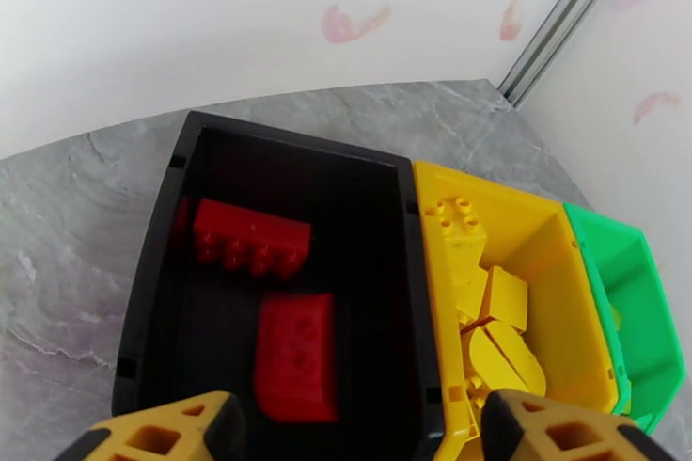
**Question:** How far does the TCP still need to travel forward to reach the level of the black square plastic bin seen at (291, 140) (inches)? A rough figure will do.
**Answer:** 5in

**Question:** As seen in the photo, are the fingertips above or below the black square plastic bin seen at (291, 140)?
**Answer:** Below

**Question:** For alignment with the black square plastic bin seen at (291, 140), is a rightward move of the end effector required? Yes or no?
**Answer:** No

